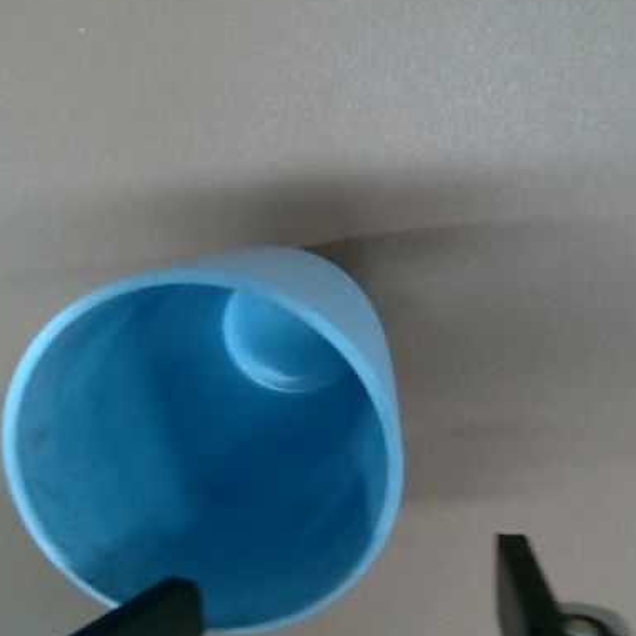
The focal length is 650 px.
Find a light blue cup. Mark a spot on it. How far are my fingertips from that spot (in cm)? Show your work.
Where the fingertips would meet: pixel (346, 558), depth ~ 16.4 cm
Light blue cup: pixel (202, 417), depth ~ 21.5 cm
Forward = object depth - fingertip depth = 21.5 - 16.4 = 5.1 cm
Right of the fingertips ~ -5.1 cm
Down from the fingertips ~ -2.9 cm
Straight-line distance = sqrt(forward**2 + right**2 + down**2) = sqrt(5.1**2 + (-5.1)**2 + (-2.9)**2) = 7.8 cm
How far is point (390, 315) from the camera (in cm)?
23.0
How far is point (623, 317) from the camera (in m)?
0.23
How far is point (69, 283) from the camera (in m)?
0.23
